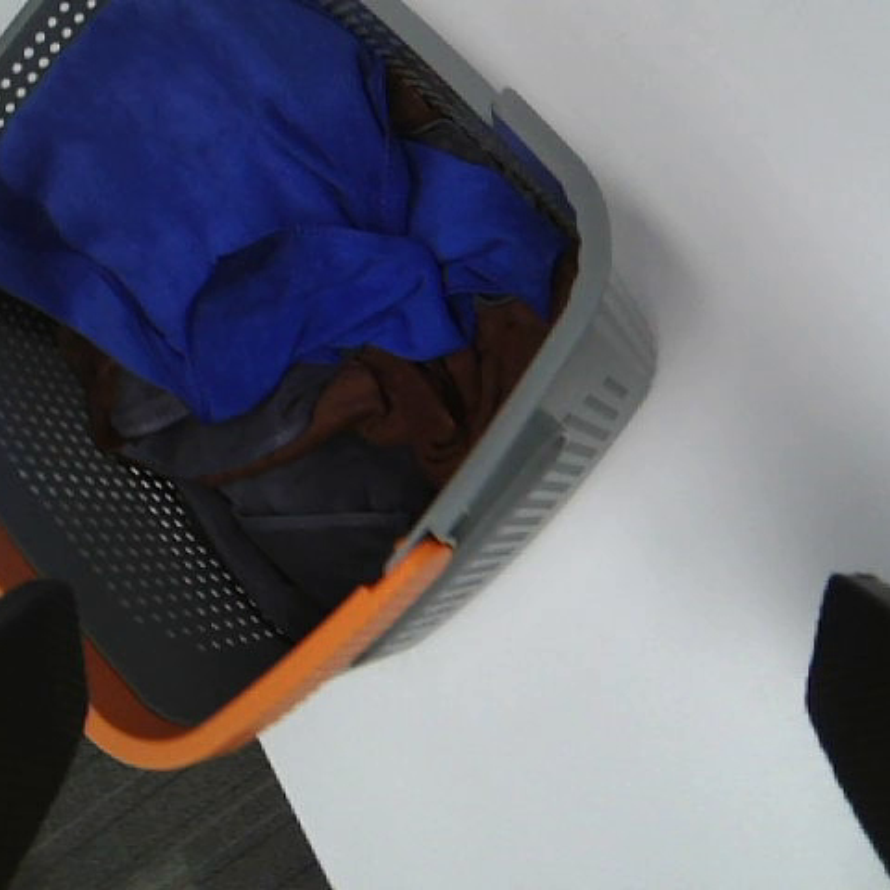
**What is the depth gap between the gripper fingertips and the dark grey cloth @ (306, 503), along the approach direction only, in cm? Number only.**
29.9

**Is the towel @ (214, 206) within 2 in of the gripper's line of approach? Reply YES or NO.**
NO

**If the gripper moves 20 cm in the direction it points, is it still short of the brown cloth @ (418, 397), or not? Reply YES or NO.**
YES

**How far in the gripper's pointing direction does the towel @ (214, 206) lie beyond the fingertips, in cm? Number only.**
39.6

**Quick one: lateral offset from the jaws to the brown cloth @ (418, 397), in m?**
0.011 to the left

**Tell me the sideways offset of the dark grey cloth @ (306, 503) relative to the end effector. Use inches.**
2.6 to the left

